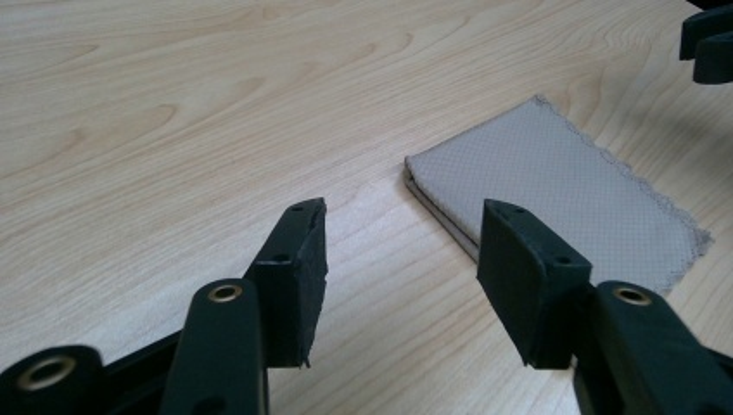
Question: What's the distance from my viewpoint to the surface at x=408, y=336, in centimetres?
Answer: 14.7 centimetres.

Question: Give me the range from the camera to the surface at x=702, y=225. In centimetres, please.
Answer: 21.1 centimetres.

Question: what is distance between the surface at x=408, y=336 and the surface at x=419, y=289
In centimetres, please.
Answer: 2.1 centimetres.

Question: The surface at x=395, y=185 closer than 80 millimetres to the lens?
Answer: Nope.

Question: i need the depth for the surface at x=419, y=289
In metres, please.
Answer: 0.159 metres.

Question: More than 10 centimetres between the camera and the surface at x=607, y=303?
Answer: Nope.

